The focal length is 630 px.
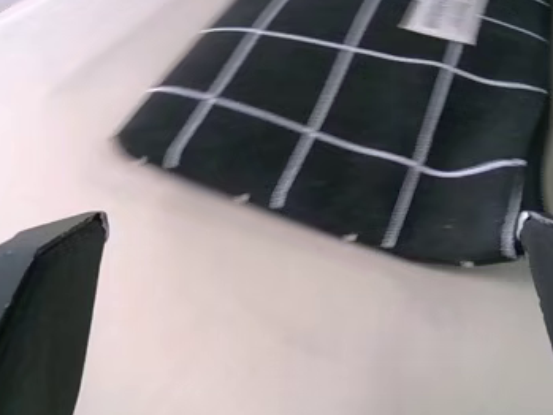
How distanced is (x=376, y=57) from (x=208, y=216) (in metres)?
0.084

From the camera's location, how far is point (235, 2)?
0.248m

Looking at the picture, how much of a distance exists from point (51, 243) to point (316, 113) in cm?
13.3

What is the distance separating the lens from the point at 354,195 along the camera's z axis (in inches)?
7.25

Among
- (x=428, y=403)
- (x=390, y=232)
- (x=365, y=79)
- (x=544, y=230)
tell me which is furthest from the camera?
(x=365, y=79)

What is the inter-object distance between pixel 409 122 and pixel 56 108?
122 mm

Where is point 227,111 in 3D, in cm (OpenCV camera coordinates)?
(-1.6, -3.1, 20.2)

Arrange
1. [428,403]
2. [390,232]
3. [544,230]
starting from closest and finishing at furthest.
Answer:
[544,230] → [428,403] → [390,232]

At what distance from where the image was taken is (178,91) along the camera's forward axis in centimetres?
21.0

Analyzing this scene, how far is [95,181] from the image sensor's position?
19.6 centimetres

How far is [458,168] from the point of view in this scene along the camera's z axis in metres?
0.191

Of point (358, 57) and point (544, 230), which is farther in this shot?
point (358, 57)

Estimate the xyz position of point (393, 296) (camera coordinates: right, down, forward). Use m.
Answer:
(0.032, 0.024, 0.170)

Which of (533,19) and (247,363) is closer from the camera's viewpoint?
(247,363)

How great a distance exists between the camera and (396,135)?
19.8 centimetres

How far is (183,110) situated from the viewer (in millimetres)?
203

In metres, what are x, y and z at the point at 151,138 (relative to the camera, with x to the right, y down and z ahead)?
(-0.039, -0.022, 0.195)

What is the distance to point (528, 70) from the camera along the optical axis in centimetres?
22.2

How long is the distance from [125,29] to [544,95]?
6.36 inches

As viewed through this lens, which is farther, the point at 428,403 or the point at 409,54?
the point at 409,54

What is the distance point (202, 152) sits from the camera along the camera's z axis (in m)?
0.191

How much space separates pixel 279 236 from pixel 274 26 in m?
0.090

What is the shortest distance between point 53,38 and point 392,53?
0.435ft
